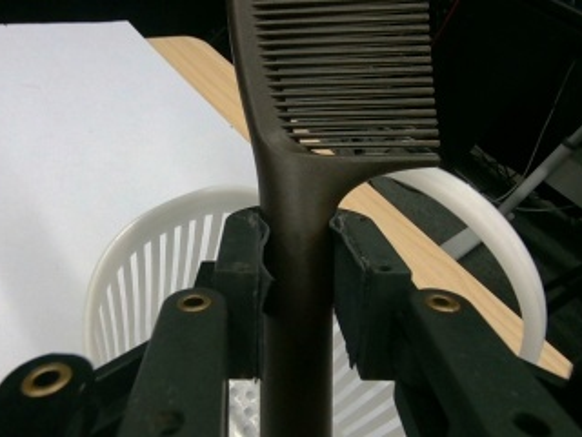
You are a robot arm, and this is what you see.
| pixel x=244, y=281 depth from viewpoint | 7.0 centimeters |
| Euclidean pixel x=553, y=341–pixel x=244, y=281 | 144.4 centimeters |
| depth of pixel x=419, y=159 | 8.5 centimeters |
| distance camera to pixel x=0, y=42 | 32.5 centimeters |
